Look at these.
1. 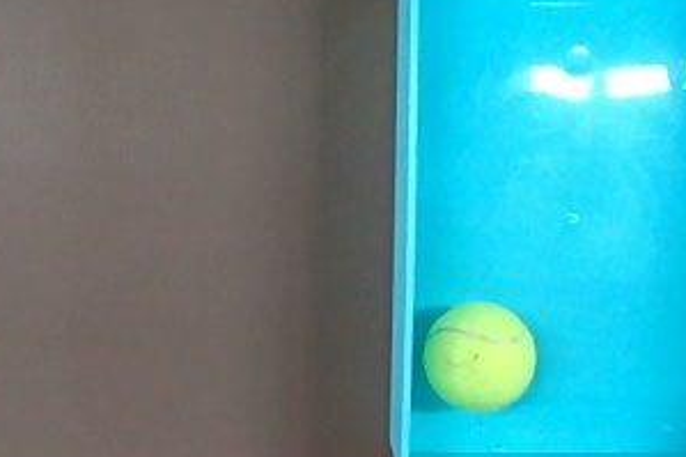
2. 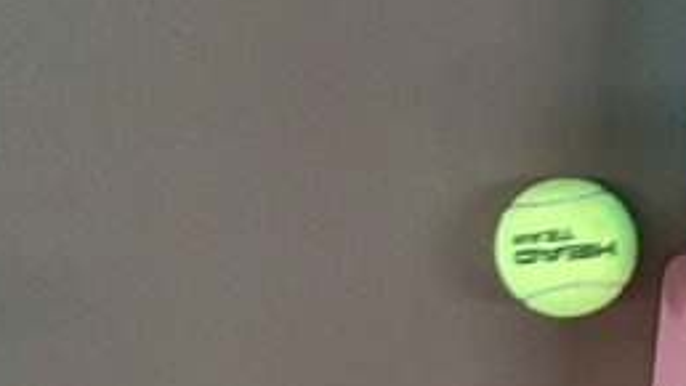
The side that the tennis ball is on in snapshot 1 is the right.
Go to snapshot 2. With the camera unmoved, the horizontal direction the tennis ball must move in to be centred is left.
